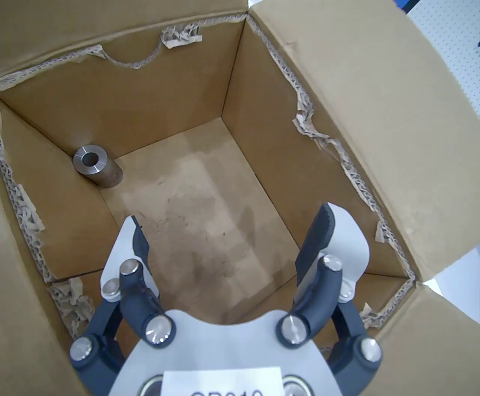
Nudging the small metal cylinder at (x=92, y=161) so it sits nearer the image's vertical centre line means moving it which way, left or right? -> Right
Which thirds line would the small metal cylinder at (x=92, y=161) have to cross the centre of the frame to reach: left or right? -> Right
